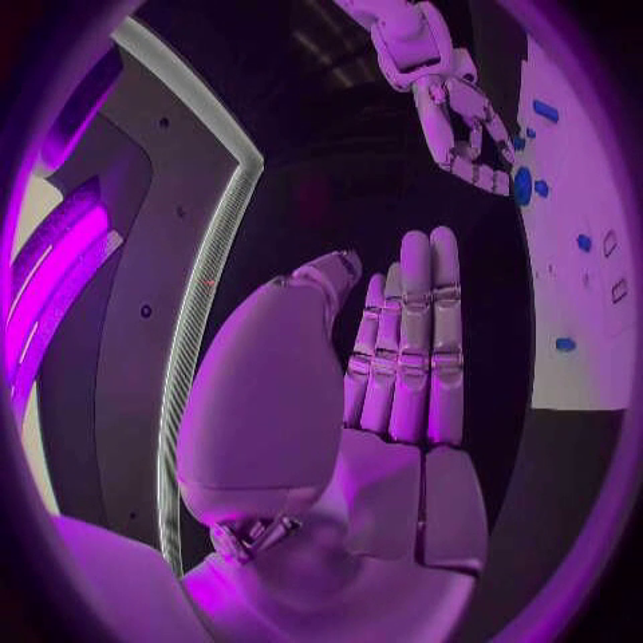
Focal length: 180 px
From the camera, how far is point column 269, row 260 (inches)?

About 41.7 inches from the camera.

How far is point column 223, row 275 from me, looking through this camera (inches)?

Close to 51.3 inches.

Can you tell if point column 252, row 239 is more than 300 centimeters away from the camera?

no

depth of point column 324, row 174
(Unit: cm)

Its depth is about 101.1 centimeters.

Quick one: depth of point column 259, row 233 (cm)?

Maybe 118.7 centimeters.

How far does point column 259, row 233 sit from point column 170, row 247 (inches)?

It's about 26.2 inches.

